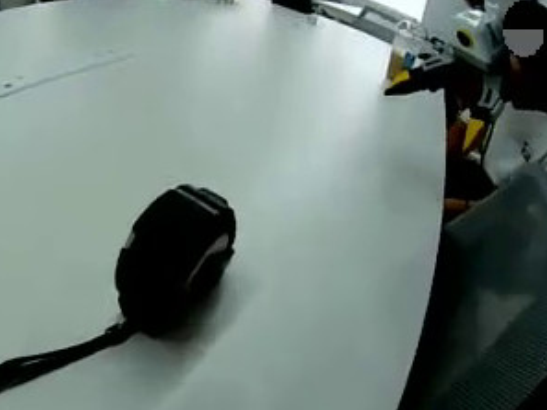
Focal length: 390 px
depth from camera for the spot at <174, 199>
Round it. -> 22 centimeters
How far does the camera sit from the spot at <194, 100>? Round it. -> 56 centimeters
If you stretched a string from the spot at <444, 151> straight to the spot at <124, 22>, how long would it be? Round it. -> 81 centimeters
